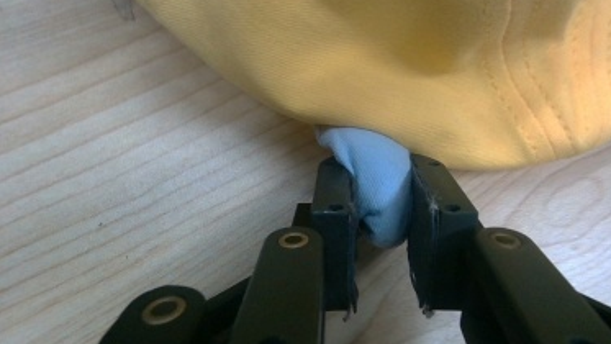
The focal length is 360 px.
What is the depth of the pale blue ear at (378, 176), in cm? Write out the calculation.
True size ≈ 2.9 cm
Opposite edges: (354, 128), (406, 229)
Size in the image = √((406 − 354)² + (229 − 128)²) = 114 px
Distance = focal length × true size / size in the image = 360 × 2.9 / 114 = 9.2 cm
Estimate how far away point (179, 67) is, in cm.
13.0
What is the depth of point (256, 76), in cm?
9.8
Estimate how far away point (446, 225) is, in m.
0.07
